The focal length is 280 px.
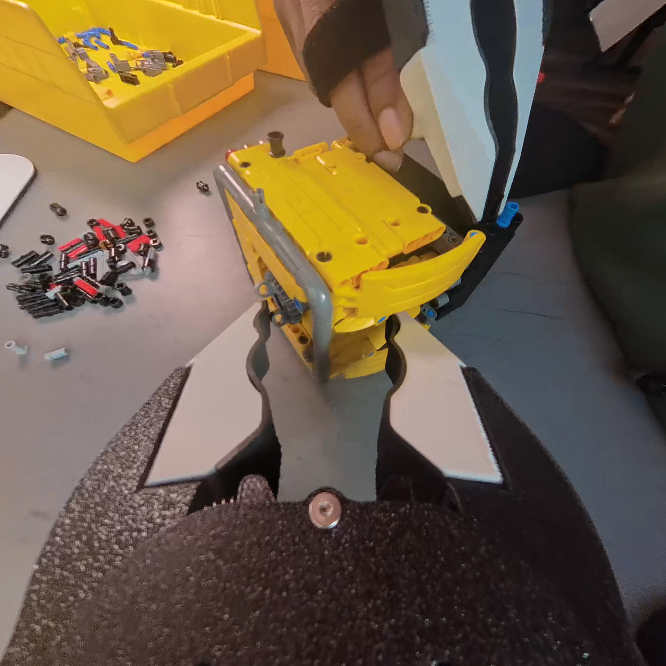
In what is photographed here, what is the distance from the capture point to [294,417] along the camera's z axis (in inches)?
6.51

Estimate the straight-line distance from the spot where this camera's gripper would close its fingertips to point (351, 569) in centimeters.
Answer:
12.0

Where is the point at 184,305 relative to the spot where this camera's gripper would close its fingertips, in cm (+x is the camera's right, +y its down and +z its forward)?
(-10.5, -0.5, 4.4)

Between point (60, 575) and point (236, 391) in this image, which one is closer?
point (60, 575)

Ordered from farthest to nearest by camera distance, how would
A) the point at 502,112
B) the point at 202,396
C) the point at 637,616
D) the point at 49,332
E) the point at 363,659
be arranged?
the point at 49,332 → the point at 637,616 → the point at 502,112 → the point at 202,396 → the point at 363,659

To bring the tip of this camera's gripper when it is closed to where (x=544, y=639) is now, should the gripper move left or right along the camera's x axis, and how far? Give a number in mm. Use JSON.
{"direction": "right", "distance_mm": 29}

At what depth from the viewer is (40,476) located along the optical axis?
5.62 inches

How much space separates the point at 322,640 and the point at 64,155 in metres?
0.395

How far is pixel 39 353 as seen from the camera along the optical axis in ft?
0.567

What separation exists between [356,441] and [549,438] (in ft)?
0.387

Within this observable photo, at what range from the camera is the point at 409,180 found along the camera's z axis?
13.8cm

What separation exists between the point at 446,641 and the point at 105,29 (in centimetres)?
64.9

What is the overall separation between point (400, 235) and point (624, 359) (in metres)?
0.209

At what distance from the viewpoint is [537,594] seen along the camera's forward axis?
1.67 inches

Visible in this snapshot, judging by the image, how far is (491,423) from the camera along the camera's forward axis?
0.241ft

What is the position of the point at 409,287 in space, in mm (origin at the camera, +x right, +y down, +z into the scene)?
(27, -16, 100)

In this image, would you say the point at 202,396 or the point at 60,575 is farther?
the point at 202,396

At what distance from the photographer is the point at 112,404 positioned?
16.2 centimetres

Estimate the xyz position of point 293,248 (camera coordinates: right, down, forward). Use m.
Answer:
(-0.014, -0.030, 0.099)

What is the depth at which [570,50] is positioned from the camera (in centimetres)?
225.7

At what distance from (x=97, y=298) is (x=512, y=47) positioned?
0.825 ft

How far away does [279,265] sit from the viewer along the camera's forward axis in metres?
0.110

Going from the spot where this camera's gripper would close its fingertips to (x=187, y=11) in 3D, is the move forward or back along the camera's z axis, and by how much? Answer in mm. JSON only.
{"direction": "forward", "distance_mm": 161}

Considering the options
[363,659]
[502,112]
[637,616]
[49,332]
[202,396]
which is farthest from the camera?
[49,332]

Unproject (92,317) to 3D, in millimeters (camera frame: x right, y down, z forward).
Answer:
(-161, -10, 187)

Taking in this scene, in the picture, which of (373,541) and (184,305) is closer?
(373,541)

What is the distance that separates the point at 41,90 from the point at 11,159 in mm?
66
